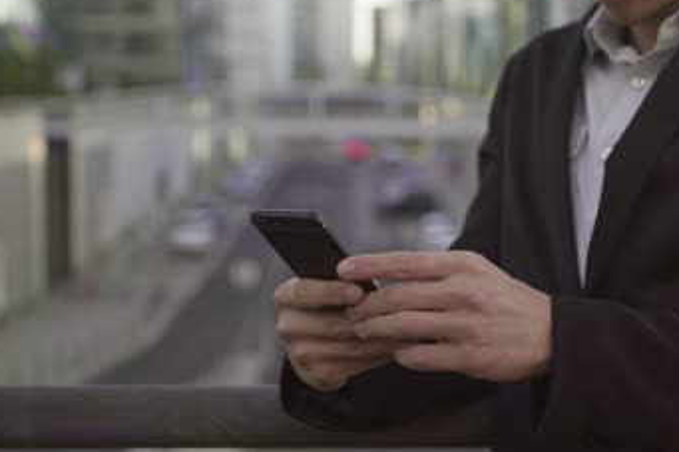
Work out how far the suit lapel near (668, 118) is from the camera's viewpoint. about 1.99 m
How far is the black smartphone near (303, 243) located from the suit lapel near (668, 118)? about 0.33 m
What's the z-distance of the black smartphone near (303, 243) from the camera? about 1.90 m
